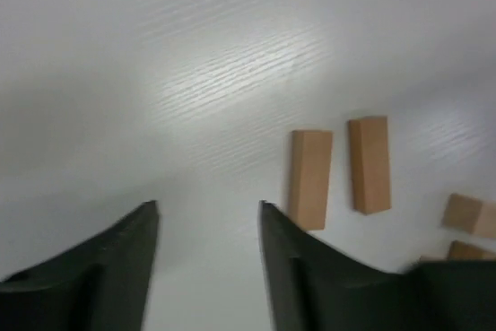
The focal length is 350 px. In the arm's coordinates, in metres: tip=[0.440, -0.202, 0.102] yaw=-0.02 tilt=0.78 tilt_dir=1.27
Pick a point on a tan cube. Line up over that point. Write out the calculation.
Tan cube: pixel (474, 215)
Spot straight below the gripper: (174, 176)
Gap right in the picture ~ 0.240 m
Gap up in the picture ~ -0.040 m
Picture right, in the arm's axes = (cos(yaw), sin(yaw)) = (cos(-0.02), sin(-0.02)) = (1.000, -0.020)
Picture up, in the arm's axes = (-sin(yaw), cos(yaw)) = (0.020, 1.000)
Move = gap right * picture right + gap up * picture up = 0.240 * (1.000, -0.020) + (-0.040) * (0.020, 1.000) = (0.239, -0.045) m
Goal = tip + move = (0.440, -0.202) + (0.239, -0.045) = (0.679, -0.247) m
Distance to move = sqrt(0.239**2 + (-0.045)**2) = 0.243 m
Already lined up (within 0.02 m)? 0.243 >= 0.02, so no
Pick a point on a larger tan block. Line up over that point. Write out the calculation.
Larger tan block: pixel (310, 143)
Spot straight below the gripper: (174, 176)
Gap right in the picture ~ 0.095 m
Gap up in the picture ~ 0.021 m
Picture right, in the arm's axes = (cos(yaw), sin(yaw)) = (cos(-0.02), sin(-0.02)) = (1.000, -0.020)
Picture up, in the arm's axes = (-sin(yaw), cos(yaw)) = (0.020, 1.000)
Move = gap right * picture right + gap up * picture up = 0.095 * (1.000, -0.020) + 0.021 * (0.020, 1.000) = (0.095, 0.019) m
Goal = tip + move = (0.440, -0.202) + (0.095, 0.019) = (0.535, -0.183) m
Distance to move = sqrt(0.095**2 + 0.019**2) = 0.097 m
Already lined up (within 0.02 m)? 0.097 >= 0.02, so no
